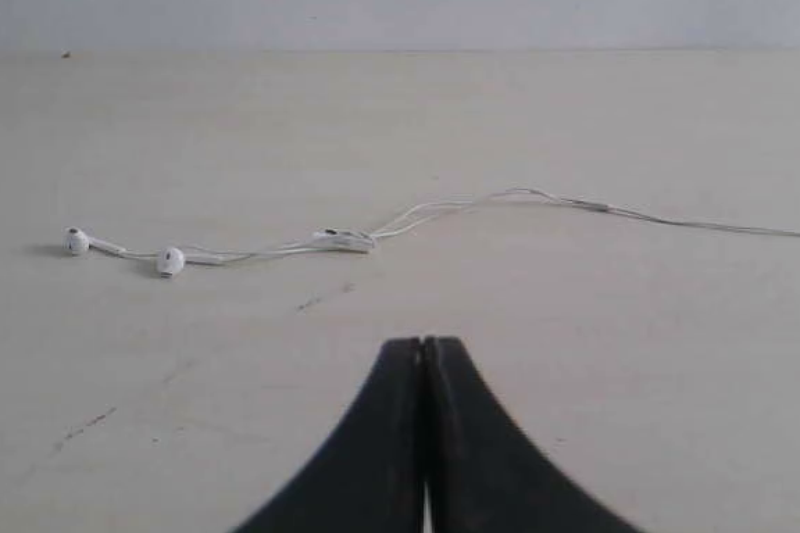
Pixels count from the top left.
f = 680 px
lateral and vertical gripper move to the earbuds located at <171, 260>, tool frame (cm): left 14.2, down 9.6
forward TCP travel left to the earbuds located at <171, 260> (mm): 259
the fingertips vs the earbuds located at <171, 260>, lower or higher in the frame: lower
